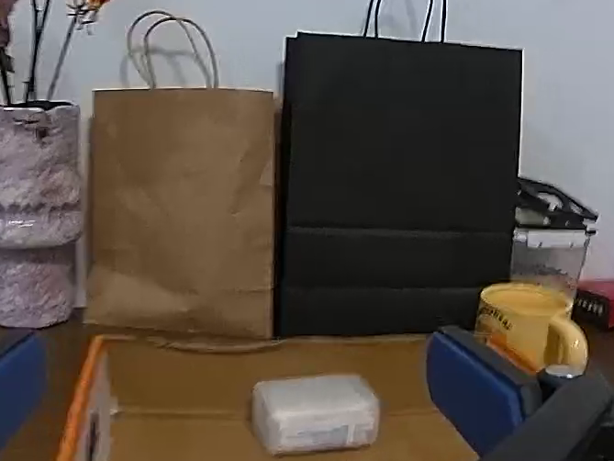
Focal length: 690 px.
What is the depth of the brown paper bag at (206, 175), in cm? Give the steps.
Actual span ≈ 20.7 cm
Opposite edges: (90, 172), (273, 177)
Apparent span = √((273 - 90)² + (177 - 172)²) = 183 px
Depth = focal length × actual span / apparent span = 690 × 20.7 / 183 = 78.0 cm
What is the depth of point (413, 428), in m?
0.52
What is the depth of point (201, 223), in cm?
73.6
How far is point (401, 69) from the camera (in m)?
0.69
